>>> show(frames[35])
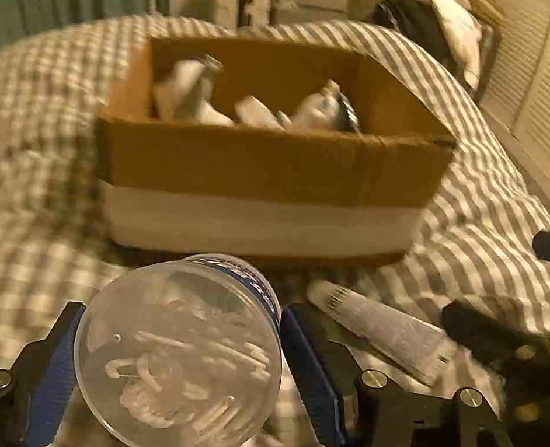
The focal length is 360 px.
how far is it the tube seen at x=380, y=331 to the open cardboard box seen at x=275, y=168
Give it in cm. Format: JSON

{"answer_cm": 11.5}

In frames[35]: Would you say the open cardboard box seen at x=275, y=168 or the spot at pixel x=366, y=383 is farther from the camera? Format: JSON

{"answer": "open cardboard box seen at x=275, y=168"}

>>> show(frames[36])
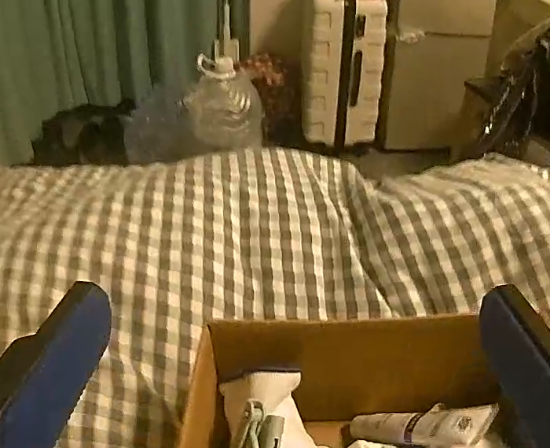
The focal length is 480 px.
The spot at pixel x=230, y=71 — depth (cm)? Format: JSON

{"answer_cm": 150.9}

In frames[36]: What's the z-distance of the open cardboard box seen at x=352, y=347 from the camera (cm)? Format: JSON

{"answer_cm": 29.1}

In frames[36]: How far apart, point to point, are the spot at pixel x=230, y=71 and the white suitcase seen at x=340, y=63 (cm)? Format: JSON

{"answer_cm": 40.8}

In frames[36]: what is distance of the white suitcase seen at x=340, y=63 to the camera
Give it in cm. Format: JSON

{"answer_cm": 163.8}

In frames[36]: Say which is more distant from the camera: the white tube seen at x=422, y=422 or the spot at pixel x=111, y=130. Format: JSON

{"answer": "spot at pixel x=111, y=130"}

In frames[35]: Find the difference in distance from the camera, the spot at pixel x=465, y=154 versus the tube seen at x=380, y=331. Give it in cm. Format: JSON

{"answer_cm": 14.4}

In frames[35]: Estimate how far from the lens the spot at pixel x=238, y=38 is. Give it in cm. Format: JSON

{"answer_cm": 30.2}

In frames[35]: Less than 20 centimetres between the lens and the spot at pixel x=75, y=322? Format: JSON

{"answer": true}

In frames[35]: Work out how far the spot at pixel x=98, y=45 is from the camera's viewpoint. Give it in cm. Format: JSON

{"answer_cm": 35.5}

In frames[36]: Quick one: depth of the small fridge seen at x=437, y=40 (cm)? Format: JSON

{"answer_cm": 163.5}

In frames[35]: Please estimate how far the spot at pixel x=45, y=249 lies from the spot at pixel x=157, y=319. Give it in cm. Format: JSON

{"answer_cm": 14.1}

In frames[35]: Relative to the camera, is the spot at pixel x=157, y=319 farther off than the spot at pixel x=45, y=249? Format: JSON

{"answer": false}

